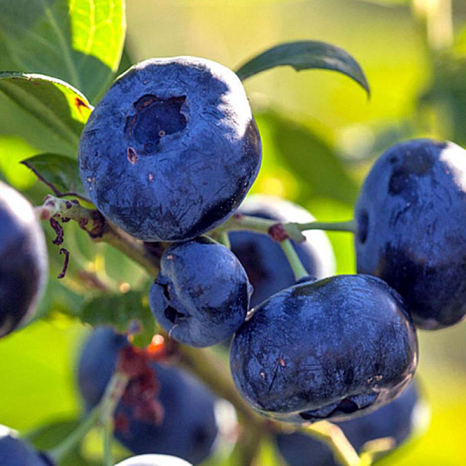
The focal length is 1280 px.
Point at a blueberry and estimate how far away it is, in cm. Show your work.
Pixel: (324, 350)
Opposite edges: (232, 373), (413, 327)
Size in the image = √((413 - 232)² + (373 - 327)²) = 187 px
Physical size ≈ 1.6 cm
Depth = focal length · physical size / size in the image = 1280 · 1.6 / 187 = 11.0 cm
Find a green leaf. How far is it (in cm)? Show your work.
Pixel: (306, 60)
Opposite edges: (238, 68), (357, 62)
Size in the image = √((357 - 238)² + (68 - 62)²) = 119 px
Physical size ≈ 1.1 cm
Depth = focal length · physical size / size in the image = 1280 · 1.1 / 119 = 11.8 cm
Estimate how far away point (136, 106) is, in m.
0.105
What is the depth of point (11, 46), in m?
0.123
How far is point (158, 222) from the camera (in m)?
0.103
